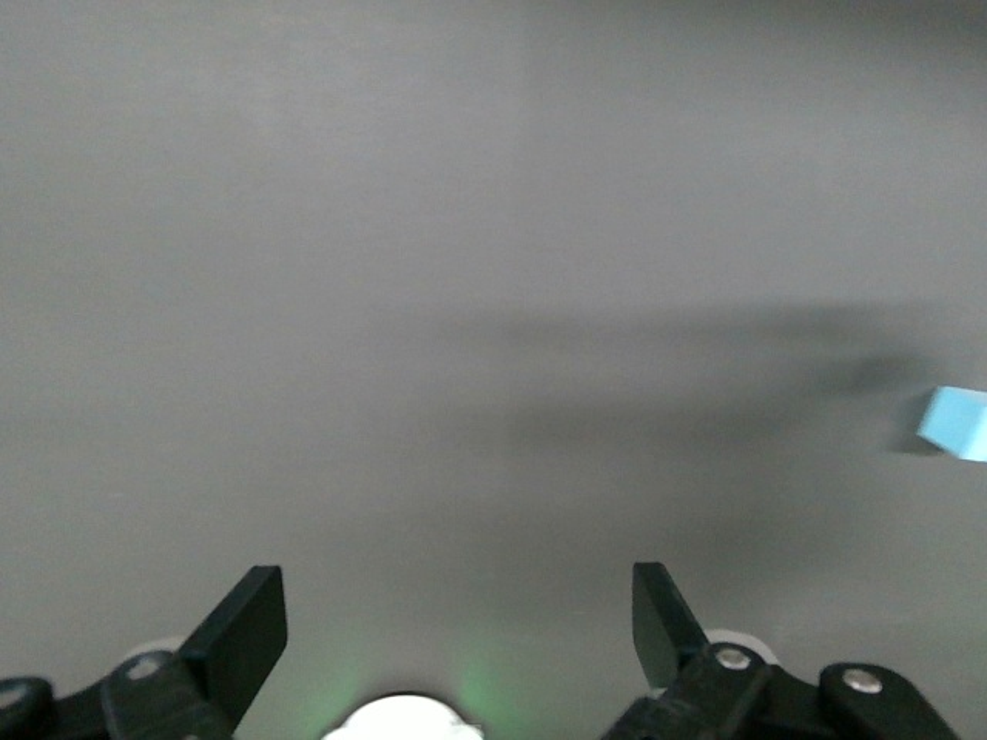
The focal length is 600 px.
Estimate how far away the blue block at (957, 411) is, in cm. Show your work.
Real size ≈ 6.8 cm
Edge pixels: (951, 452), (961, 388)
Size in pixels = sqrt((961 - 951)^2 + (452 - 388)^2) = 65 px
Depth = focal length * real size / size in pixels = 600 * 6.8 / 65 = 62.8 cm
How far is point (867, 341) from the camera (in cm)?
60.4
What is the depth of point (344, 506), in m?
0.608
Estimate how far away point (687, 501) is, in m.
0.641
